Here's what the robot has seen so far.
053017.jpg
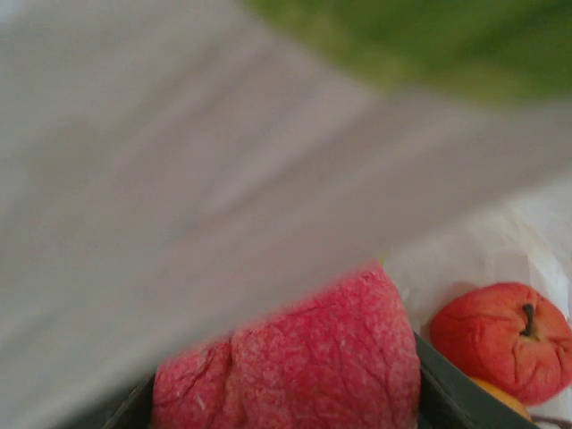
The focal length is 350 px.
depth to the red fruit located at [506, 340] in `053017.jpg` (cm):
15.8
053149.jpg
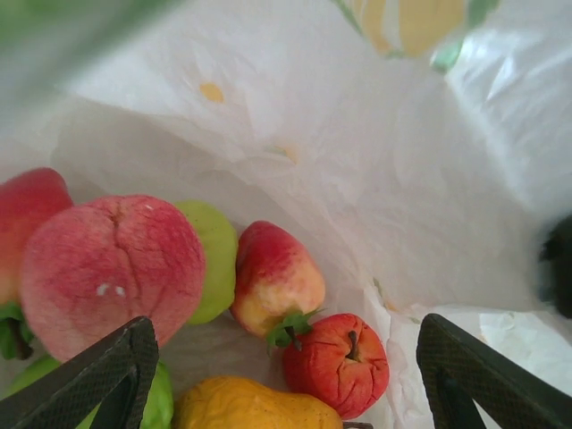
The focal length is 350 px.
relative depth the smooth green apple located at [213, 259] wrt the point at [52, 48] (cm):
-4.4
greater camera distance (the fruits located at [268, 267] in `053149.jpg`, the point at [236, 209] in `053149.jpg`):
point at [236, 209] in `053149.jpg`
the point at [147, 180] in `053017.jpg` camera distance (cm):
18.8
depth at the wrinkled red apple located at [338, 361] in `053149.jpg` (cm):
19.8
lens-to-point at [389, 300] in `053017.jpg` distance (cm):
8.2
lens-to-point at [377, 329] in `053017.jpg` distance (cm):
7.6
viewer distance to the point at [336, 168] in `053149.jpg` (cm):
33.7
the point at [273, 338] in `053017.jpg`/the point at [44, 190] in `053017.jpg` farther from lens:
point at [44, 190] in `053017.jpg`
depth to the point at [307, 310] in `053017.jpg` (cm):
7.8
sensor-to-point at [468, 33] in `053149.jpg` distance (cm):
42.4
